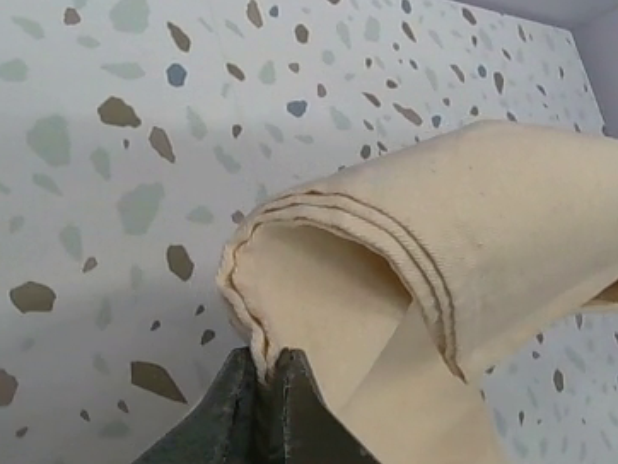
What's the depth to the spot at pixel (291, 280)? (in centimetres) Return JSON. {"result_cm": 16.1}
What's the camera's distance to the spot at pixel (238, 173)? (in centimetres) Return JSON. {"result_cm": 37.8}
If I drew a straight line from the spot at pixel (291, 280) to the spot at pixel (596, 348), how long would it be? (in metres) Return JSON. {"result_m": 0.505}
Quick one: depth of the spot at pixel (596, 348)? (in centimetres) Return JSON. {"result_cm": 58.5}
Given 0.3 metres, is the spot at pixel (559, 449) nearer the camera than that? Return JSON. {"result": false}
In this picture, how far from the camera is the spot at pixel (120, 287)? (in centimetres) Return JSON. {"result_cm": 30.9}
